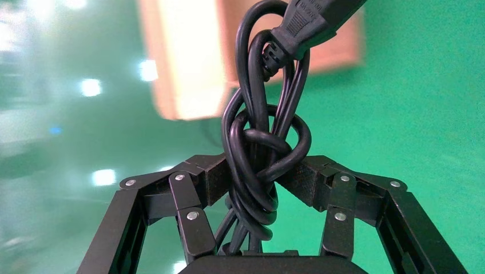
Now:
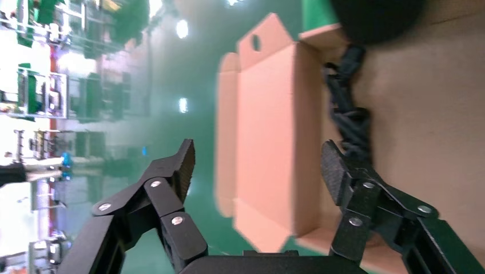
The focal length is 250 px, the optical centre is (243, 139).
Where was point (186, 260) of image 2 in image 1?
on the gripper
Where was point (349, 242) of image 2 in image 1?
on the gripper
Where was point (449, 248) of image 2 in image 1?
on the gripper
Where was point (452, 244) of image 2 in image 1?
on the gripper
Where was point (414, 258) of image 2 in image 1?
on the gripper
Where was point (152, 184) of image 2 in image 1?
on the gripper
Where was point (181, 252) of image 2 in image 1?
on the gripper
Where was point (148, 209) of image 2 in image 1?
on the gripper
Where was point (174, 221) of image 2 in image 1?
on the gripper
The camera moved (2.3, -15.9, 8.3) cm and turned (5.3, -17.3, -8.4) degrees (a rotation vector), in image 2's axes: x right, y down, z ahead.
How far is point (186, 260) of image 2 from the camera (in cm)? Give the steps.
In image 1: it moves with the camera, so can't triangulate
Depth ≈ 7.6 cm
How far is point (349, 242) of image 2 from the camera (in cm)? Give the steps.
In image 1: it moves with the camera, so can't triangulate
Depth ≈ 8.1 cm
